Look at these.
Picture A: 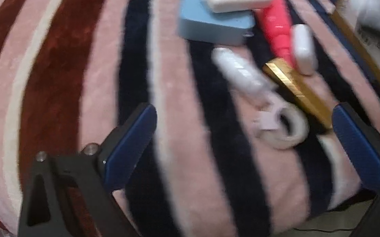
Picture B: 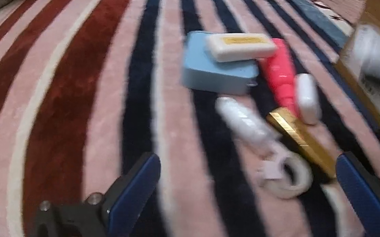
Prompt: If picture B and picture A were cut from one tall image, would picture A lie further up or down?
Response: down

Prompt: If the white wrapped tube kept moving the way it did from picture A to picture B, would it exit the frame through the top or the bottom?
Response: the bottom

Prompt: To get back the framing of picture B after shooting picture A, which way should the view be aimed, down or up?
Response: up

